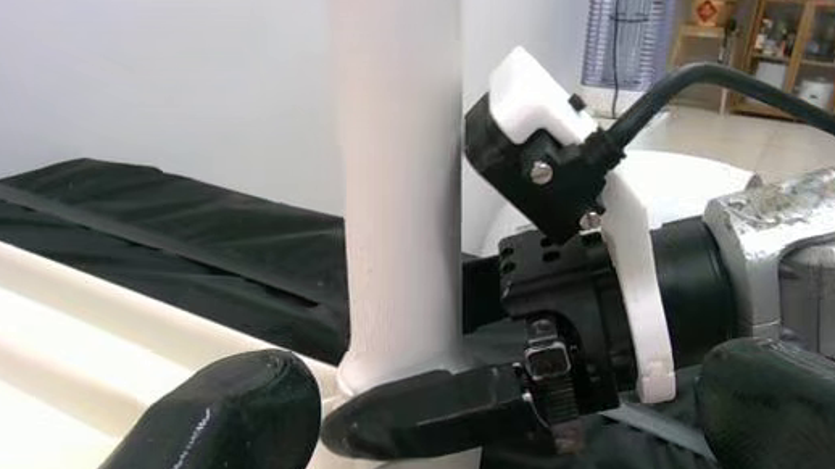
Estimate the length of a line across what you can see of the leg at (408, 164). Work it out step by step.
Real span ≈ 3.2 cm
Edges: (344, 166), (460, 164)
Span in pixels = √((460 - 344)² + (166 - 164)²) = 116 px
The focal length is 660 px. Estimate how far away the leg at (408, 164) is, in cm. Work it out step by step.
Depth = focal length × real span / span in pixels = 660 × 3.2 / 116 = 18.2 cm
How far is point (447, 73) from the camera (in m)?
0.17
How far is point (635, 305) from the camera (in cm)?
18.3
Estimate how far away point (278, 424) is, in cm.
8.3
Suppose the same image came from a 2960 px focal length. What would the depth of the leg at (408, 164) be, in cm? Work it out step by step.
Depth = focal length × real span / span in pixels = 2960 × 3.2 / 116 = 81.7 cm
